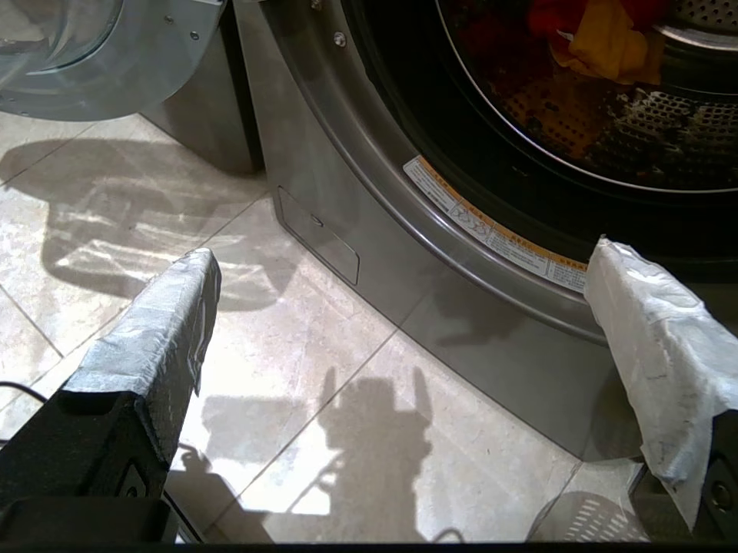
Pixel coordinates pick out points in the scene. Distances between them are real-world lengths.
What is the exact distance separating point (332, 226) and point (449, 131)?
0.253 m

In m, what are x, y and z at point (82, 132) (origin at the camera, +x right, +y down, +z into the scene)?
(-0.537, -0.270, 0.920)

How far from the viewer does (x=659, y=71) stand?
2.302 feet

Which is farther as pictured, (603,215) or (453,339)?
(453,339)

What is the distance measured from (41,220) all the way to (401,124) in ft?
2.290

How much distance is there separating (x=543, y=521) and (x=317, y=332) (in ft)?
1.416

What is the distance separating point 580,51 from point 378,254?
0.361m

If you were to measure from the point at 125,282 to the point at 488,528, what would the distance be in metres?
0.673

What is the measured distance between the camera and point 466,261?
52.7 centimetres

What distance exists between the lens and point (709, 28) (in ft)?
2.239

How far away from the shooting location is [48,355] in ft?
2.450

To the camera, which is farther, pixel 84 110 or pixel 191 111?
pixel 191 111

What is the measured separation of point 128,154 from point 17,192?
0.196 metres

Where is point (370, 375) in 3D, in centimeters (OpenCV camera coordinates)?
(0.2, 15.4, 77.4)

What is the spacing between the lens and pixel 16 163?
878 mm

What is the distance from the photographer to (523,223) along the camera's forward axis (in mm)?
462

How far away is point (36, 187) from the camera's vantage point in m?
0.862

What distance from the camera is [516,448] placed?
748 millimetres

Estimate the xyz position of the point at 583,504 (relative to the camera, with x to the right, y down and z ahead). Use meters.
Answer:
(0.314, 0.335, 0.726)

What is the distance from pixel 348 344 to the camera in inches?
31.14
